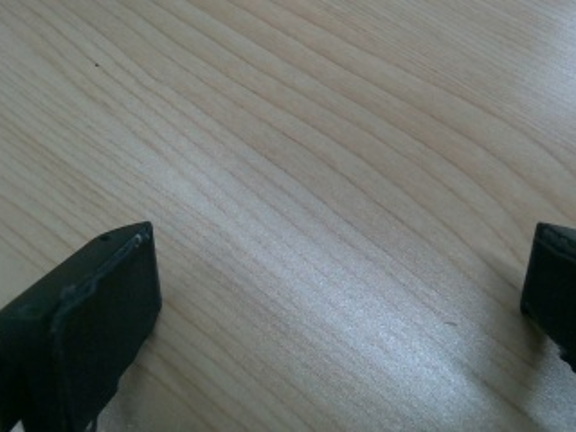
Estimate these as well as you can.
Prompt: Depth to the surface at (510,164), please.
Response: Approx. 4.5 inches

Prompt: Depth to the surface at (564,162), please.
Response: Approx. 4.5 inches

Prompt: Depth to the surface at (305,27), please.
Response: Approx. 5.7 inches

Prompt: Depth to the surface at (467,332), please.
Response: Approx. 3.7 inches

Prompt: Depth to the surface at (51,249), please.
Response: Approx. 4.3 inches

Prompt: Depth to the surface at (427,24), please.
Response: Approx. 5.7 inches

